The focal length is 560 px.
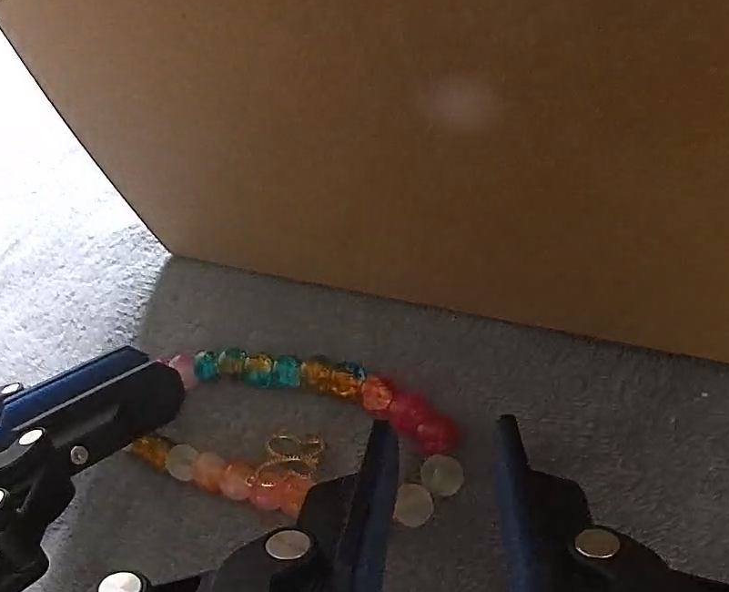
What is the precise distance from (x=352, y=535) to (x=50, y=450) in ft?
0.25

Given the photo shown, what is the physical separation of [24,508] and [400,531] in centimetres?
8.1

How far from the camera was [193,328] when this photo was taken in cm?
15.9

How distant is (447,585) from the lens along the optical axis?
0.320 feet

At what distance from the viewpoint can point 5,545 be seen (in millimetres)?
87

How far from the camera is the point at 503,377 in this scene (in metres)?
0.12

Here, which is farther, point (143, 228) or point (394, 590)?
point (143, 228)

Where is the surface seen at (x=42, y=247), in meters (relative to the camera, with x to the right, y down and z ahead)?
(-0.150, -0.022, 0.226)

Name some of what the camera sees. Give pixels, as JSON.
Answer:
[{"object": "cardboard box", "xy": [571, 67]}]

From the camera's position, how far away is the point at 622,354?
11.1 centimetres

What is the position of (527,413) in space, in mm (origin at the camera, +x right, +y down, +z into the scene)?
(34, 25, 112)

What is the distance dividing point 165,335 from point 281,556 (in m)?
0.10

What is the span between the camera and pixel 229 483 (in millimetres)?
127

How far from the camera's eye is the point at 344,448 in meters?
0.12

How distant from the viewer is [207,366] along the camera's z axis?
147mm

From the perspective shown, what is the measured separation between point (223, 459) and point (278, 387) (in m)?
0.02

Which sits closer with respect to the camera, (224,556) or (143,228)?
(224,556)

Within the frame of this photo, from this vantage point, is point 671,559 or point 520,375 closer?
point 671,559
